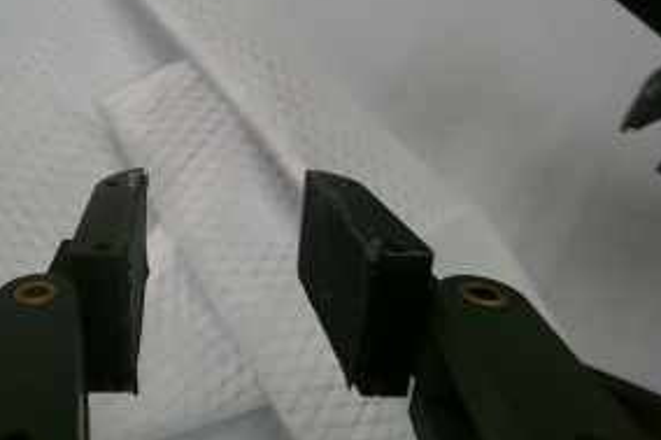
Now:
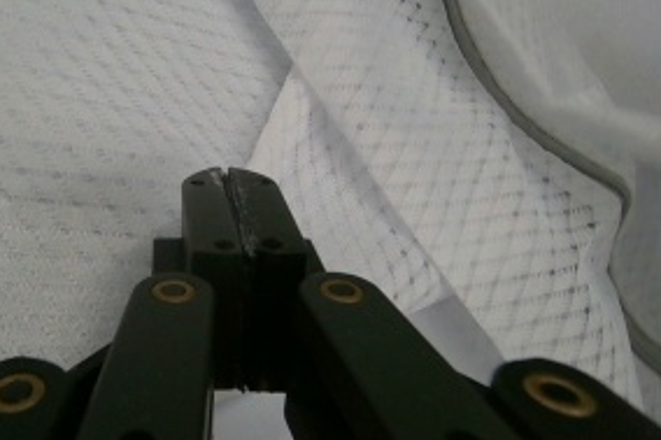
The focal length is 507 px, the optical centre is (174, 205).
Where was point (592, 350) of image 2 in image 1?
hidden
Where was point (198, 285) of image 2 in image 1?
on the gripper
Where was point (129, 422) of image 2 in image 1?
on the gripper
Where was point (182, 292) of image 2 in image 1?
on the gripper
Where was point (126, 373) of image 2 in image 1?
on the gripper
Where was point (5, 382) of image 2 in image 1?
on the gripper
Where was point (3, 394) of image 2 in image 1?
on the gripper
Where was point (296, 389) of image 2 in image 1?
on the gripper
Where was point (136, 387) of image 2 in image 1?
on the gripper
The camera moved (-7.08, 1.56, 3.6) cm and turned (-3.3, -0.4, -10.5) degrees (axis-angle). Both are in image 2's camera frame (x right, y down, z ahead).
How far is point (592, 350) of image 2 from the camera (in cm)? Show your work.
Match in image 1: hidden, so can't triangulate
Depth by eye ≈ 18.3 cm
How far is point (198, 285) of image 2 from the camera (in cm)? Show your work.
Match in image 1: it moves with the camera, so can't triangulate
Depth by eye ≈ 7.9 cm
